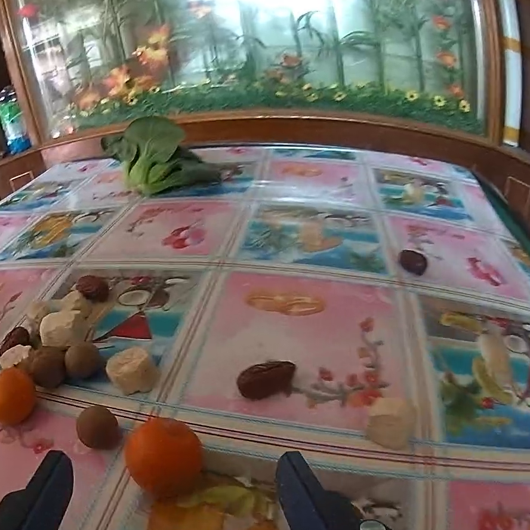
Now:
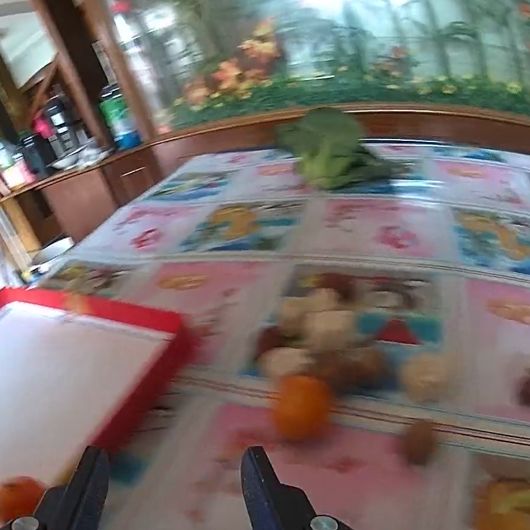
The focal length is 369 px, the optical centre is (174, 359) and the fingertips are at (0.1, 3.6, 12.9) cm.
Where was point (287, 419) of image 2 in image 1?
out of view
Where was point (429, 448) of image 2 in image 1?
[113, 435]
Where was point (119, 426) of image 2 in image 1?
out of view
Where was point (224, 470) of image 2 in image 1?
out of view
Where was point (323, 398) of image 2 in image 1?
[20, 388]
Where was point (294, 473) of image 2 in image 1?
[3, 450]
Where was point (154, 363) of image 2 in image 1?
out of view
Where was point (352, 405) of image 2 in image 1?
[63, 394]
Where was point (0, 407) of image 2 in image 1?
out of view
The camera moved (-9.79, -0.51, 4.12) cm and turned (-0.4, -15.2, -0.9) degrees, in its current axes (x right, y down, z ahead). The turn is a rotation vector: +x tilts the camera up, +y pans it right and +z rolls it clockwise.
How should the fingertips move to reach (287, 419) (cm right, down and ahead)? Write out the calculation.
In image 1: out of view, so can't triangulate
Estimated depth ≈ 15.4 cm
Right of the camera ≈ 4.9 cm
Down from the camera ≈ 2.6 cm
Offset = (right, down, depth) − fingertips = (4.9, 2.6, 15.4) − (0.1, 3.6, 12.9) = (4.8, -1.0, 2.5) cm
If I closed now, would that point be between the fingertips? no
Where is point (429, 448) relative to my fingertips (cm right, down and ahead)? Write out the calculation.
In image 1: (113, 435)
Lens distortion: too large to triangulate
Estimated depth ≈ 13.5 cm
Right of the camera ≈ 11.7 cm
Down from the camera ≈ 4.1 cm
Offset = (right, down, depth) − fingertips = (11.7, 4.1, 13.5) − (0.1, 3.6, 12.9) = (11.6, 0.5, 0.6) cm
If I closed now, would that point be between the fingertips? no
